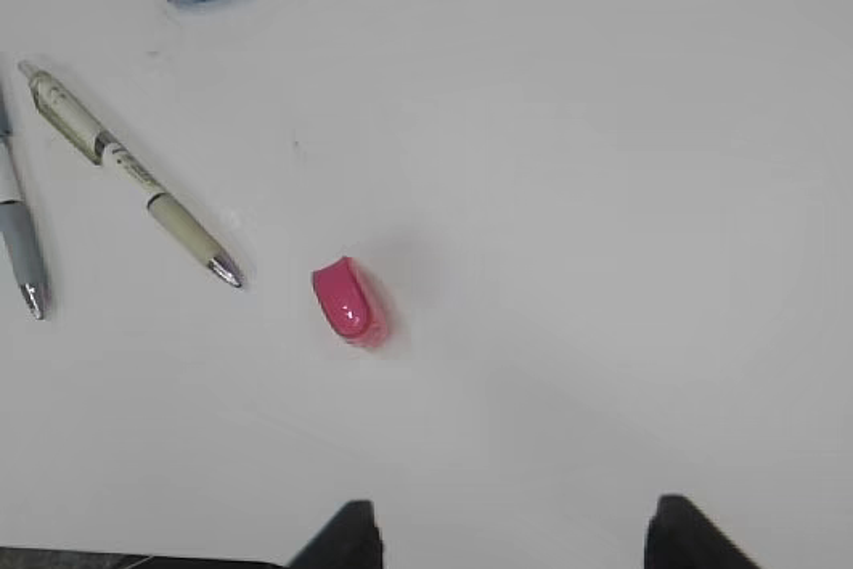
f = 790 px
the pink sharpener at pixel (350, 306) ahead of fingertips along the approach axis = 8.3 inches.
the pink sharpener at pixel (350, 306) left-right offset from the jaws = Left: 2.4 inches.
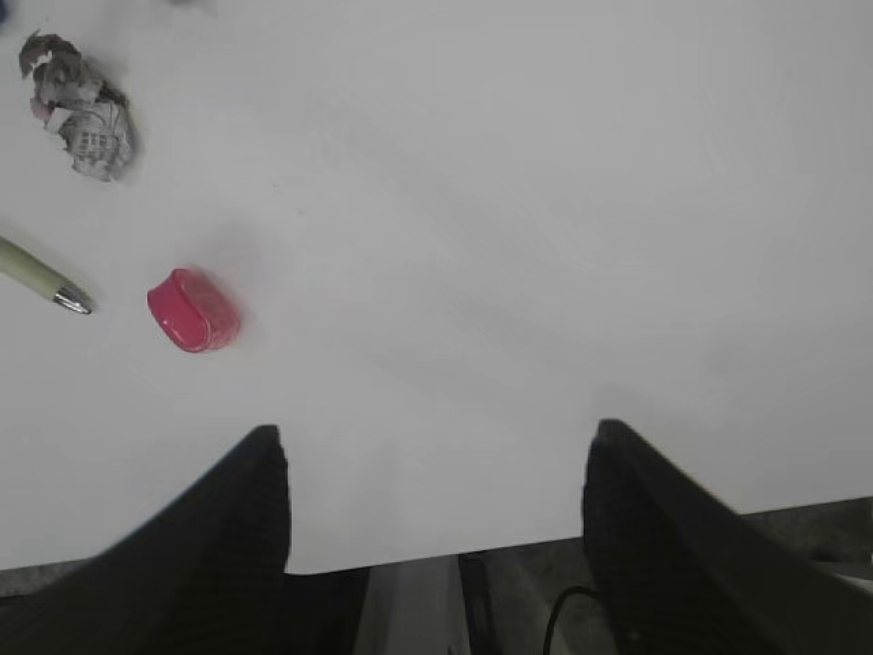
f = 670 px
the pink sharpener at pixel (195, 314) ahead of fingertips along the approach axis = 6.6 inches.
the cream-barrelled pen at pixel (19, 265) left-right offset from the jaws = Left: 7.5 inches.
